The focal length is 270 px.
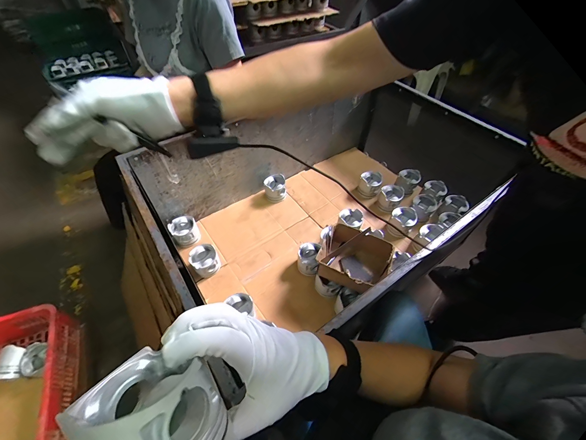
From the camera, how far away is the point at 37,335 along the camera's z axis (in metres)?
0.92

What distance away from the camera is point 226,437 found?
22.5 cm

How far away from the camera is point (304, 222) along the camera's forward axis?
109.4 cm

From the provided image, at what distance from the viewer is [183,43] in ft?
2.54

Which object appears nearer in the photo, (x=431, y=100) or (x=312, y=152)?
(x=431, y=100)

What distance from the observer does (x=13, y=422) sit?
801 millimetres

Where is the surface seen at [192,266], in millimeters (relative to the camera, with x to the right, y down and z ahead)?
(-342, 157, 908)

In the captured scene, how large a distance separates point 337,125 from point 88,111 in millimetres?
1072

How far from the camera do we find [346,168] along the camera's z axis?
52.81 inches

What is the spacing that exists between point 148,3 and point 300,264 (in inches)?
36.12

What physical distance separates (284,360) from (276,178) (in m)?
0.94

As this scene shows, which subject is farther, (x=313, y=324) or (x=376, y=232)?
(x=376, y=232)

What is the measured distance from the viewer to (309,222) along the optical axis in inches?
43.01

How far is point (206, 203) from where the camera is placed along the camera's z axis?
3.483 feet

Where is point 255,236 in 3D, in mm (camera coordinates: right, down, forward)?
(-148, 65, 1046)

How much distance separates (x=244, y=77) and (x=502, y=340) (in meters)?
0.99

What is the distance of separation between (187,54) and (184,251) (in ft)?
2.14

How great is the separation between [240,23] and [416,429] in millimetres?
1591

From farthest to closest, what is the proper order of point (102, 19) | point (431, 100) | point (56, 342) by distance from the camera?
point (102, 19) → point (431, 100) → point (56, 342)

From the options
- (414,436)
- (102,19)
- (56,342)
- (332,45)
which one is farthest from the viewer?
(102,19)

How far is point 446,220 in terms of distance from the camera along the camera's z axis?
1.02 meters

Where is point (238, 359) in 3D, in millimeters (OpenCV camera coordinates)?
(-45, 114, 219)

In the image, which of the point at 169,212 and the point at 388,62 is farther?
the point at 169,212
